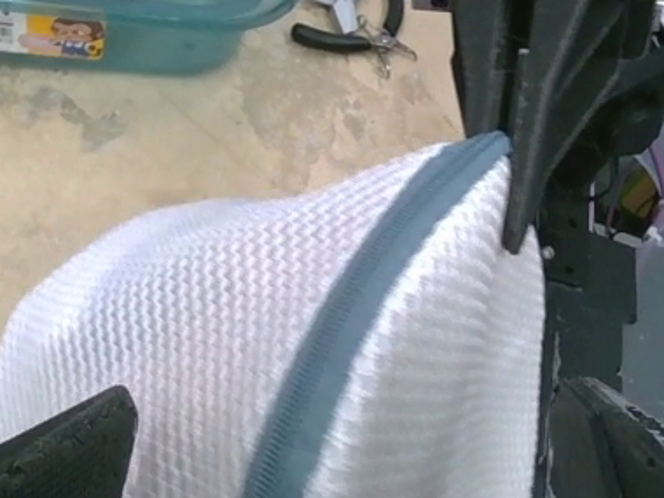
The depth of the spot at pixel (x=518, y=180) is 188 mm.
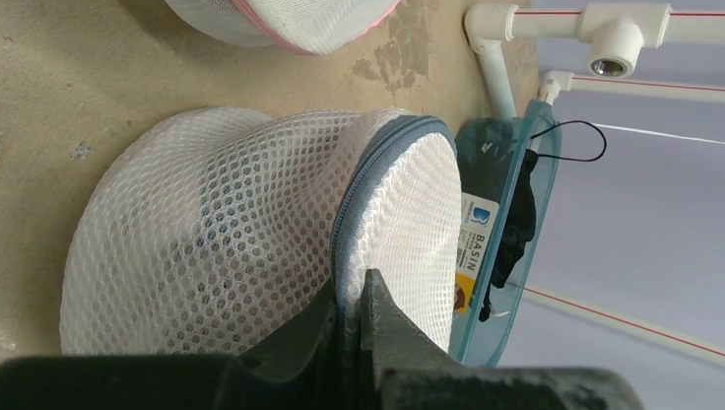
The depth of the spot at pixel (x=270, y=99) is 243 mm.
